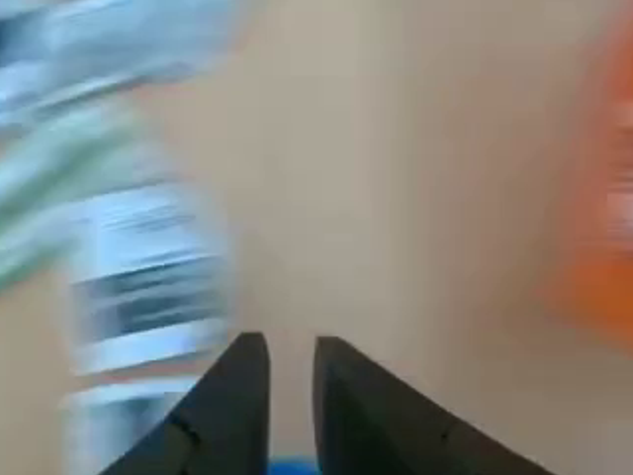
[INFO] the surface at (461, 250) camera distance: 208 millimetres
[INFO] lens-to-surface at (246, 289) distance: 201 millimetres
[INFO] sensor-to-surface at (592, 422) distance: 200 millimetres
